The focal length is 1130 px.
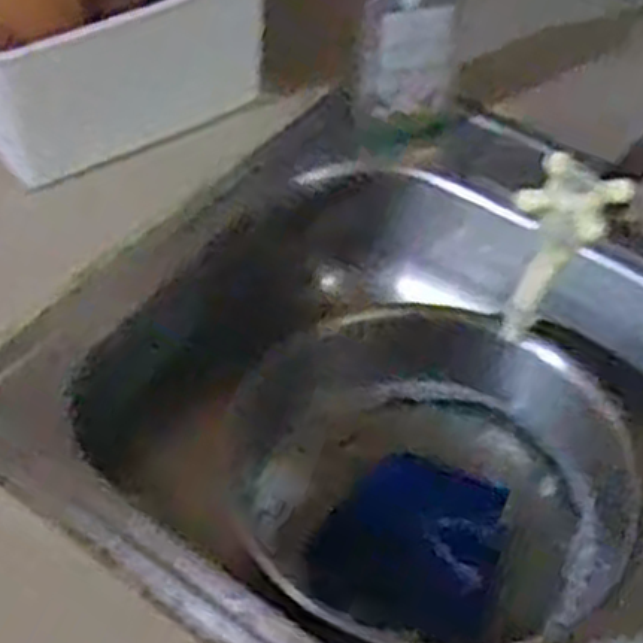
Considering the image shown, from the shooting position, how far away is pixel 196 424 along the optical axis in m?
0.868

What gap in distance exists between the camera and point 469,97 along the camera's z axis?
984 millimetres

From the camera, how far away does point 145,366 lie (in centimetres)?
87.8

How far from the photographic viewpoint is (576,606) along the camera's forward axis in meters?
0.801

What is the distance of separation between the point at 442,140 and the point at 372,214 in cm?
8.9

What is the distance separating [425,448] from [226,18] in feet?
1.228

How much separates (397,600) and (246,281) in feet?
0.948

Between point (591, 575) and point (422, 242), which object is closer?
point (591, 575)

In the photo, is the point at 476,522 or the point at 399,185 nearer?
the point at 476,522

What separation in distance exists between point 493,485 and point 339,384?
0.469 feet

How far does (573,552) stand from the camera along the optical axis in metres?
0.824

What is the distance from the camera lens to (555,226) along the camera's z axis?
0.682 meters

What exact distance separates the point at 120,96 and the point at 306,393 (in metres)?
0.276

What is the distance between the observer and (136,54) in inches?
35.07

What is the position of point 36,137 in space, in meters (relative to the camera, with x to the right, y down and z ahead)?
(-0.218, -0.140, 0.877)

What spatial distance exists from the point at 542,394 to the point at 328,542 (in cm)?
19.9

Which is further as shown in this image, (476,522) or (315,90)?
(315,90)

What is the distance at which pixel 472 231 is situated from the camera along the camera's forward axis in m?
0.966

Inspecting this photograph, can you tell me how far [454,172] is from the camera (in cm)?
96.7

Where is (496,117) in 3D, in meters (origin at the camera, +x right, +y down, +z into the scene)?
(0.150, -0.175, 0.987)

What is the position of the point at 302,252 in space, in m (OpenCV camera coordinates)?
(-0.016, -0.057, 0.946)
